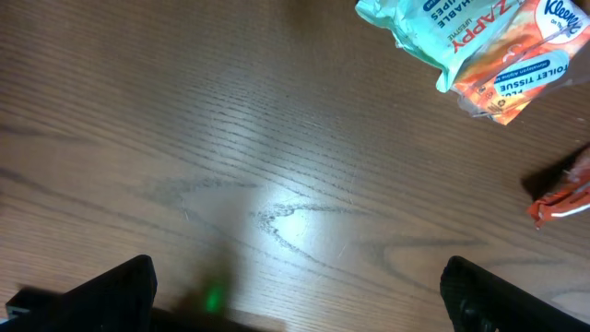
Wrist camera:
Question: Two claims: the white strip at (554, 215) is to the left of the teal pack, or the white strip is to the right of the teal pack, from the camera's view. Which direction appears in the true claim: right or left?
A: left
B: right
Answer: B: right

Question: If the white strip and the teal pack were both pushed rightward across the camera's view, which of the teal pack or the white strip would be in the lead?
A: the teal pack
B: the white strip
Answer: B: the white strip

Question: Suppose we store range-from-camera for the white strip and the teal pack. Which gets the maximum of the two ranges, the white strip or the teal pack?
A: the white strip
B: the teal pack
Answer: A: the white strip

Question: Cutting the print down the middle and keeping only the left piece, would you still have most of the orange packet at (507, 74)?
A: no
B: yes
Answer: A: no

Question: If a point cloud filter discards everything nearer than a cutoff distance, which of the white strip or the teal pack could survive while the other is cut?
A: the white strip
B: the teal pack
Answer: A: the white strip

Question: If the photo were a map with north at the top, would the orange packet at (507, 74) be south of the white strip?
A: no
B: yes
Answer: A: no

